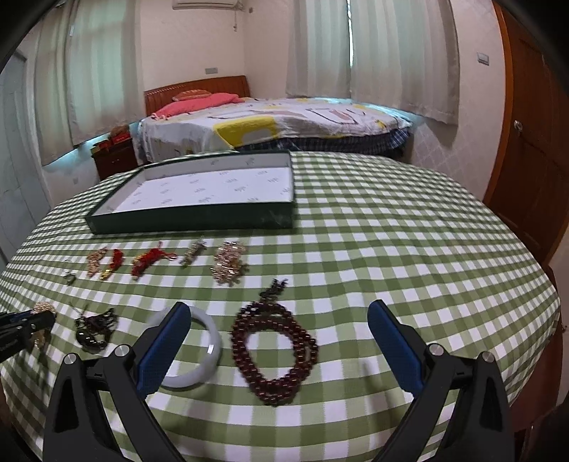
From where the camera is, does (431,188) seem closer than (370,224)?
No

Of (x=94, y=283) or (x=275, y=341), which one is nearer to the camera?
(x=275, y=341)

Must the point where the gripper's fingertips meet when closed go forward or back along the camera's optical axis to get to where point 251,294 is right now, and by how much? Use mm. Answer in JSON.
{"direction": "forward", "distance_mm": 53}

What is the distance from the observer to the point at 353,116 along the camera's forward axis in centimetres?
101.9

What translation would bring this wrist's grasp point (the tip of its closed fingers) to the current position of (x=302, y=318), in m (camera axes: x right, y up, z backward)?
(0.018, -0.022, -0.032)

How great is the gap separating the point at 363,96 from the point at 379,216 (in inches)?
66.18

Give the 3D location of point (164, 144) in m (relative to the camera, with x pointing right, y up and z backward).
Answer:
(-0.640, 0.567, -1.023)

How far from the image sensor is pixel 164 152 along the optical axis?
1081 mm

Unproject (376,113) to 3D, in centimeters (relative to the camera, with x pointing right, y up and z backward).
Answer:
(68.8, 90.5, -119.4)

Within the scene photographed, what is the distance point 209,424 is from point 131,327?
10.9 centimetres

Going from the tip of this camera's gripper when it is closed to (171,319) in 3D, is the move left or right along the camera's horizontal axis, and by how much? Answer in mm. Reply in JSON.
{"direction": "left", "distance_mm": 51}

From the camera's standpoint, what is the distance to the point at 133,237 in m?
0.255

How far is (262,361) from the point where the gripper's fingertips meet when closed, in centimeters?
4.6

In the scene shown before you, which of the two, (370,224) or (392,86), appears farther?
(392,86)

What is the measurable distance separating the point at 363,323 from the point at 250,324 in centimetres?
8.7

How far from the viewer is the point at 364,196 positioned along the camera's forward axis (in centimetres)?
31.5

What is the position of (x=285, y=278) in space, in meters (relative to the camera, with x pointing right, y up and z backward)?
(0.008, -0.031, -0.195)

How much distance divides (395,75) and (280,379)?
5.870ft

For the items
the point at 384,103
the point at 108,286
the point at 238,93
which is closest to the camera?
the point at 108,286

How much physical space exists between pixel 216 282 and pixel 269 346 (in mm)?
80

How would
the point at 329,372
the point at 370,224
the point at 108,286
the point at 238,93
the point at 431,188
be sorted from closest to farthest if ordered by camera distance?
the point at 329,372
the point at 108,286
the point at 370,224
the point at 431,188
the point at 238,93

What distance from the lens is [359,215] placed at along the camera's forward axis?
272 millimetres

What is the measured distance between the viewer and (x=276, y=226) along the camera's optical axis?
9.87 inches

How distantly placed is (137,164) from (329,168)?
218.0 centimetres

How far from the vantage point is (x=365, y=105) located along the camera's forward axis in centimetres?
138.8

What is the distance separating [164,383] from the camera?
0.113 m

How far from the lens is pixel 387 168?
0.424 m
